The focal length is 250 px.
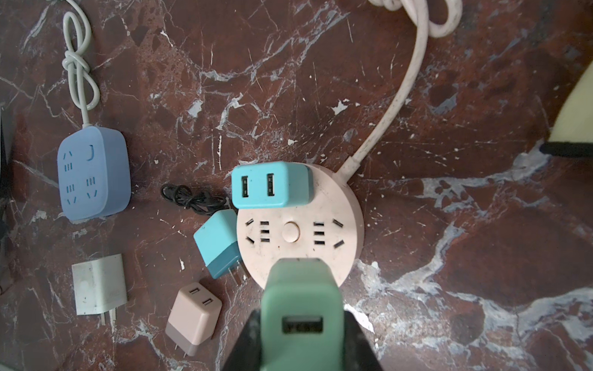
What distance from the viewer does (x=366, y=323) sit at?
0.203 metres

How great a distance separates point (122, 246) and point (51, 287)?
0.594 feet

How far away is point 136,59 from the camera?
0.308 meters

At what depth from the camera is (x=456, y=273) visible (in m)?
0.177

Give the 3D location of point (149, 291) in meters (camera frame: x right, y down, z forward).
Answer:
(-0.171, 0.115, 0.303)

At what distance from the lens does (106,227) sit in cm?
33.5

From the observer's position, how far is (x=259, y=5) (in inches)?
9.33

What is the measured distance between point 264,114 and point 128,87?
201mm

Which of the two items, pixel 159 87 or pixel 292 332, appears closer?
pixel 292 332

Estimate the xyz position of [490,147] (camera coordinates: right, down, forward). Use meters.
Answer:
(0.130, -0.024, 0.167)

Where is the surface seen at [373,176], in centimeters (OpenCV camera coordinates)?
(6.1, -0.7, 19.8)

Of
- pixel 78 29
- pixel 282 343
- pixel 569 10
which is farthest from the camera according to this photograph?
pixel 78 29

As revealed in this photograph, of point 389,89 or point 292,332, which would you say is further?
point 389,89

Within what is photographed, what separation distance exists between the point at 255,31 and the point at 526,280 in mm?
280

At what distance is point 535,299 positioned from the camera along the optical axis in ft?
0.526

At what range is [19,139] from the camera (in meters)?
0.427

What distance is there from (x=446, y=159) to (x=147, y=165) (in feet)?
1.013

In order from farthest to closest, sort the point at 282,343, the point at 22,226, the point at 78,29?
the point at 22,226, the point at 78,29, the point at 282,343

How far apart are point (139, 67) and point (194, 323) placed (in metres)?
0.279

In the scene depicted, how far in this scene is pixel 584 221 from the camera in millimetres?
150

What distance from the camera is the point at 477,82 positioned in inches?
6.67

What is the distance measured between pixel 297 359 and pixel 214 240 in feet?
0.561
